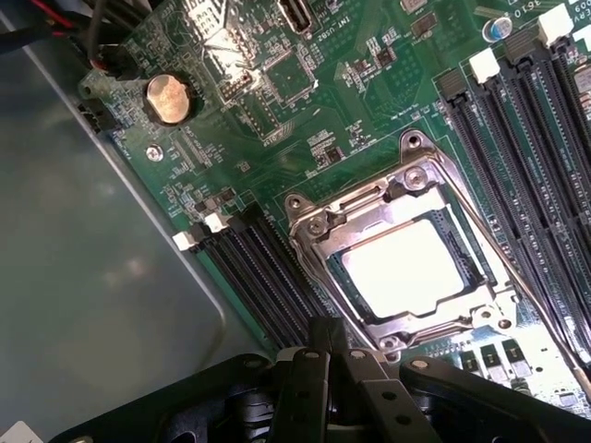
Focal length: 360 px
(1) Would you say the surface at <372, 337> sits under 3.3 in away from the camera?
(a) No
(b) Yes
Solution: a
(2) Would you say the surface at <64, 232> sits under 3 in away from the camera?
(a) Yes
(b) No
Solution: b
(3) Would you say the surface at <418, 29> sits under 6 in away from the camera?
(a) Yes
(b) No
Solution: a
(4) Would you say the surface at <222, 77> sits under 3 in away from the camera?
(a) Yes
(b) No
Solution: b
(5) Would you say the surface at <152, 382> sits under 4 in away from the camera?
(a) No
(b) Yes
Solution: a
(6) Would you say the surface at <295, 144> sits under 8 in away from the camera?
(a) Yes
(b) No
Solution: a
